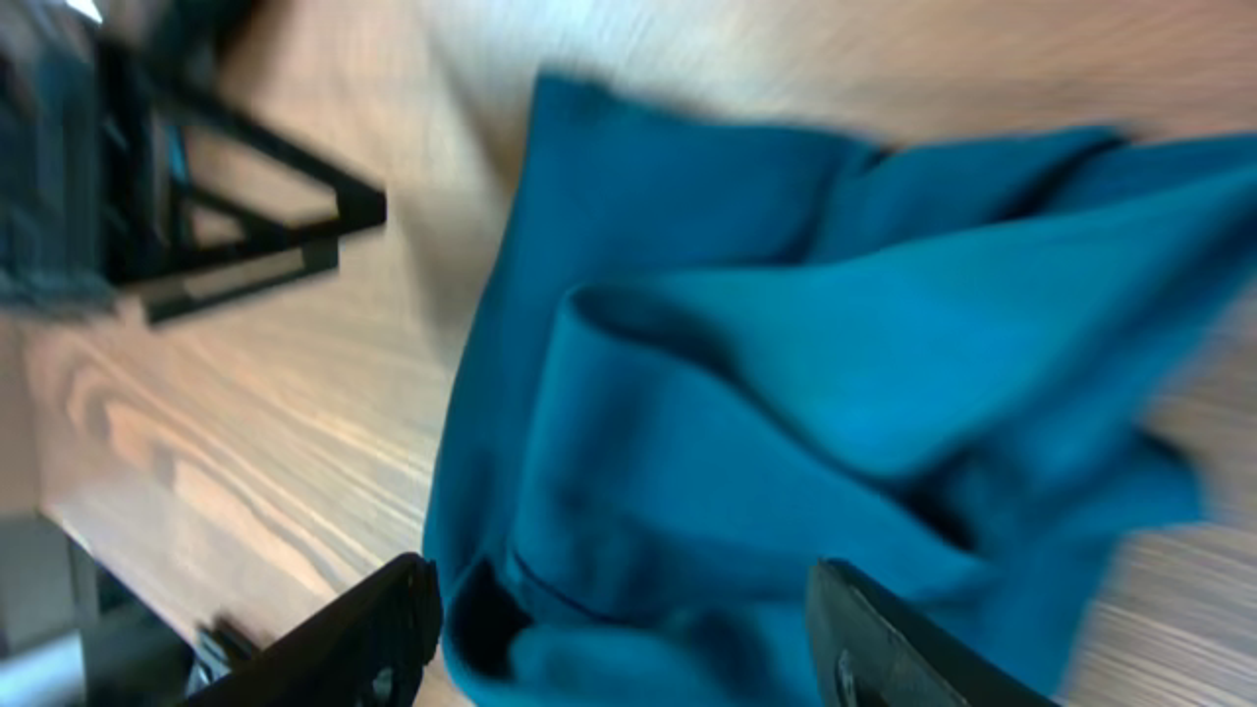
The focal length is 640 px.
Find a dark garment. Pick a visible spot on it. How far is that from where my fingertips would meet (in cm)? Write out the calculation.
Where the fingertips would meet: pixel (621, 585), depth ≈ 9.5 cm
Dark garment: pixel (827, 342), depth ≈ 20.5 cm
Ahead = object depth - fingertip depth = 20.5 - 9.5 = 11.0 cm
Right of the fingertips ≈ 6.6 cm
Down from the fingertips ≈ -3.8 cm
Distance = sqrt(ahead^2 + right^2 + down^2) = sqrt(11.0^2 + 6.6^2 + (-3.8)^2) = 13.4 cm
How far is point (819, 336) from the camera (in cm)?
20.7
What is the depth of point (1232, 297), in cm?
16.1
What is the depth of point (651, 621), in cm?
25.9
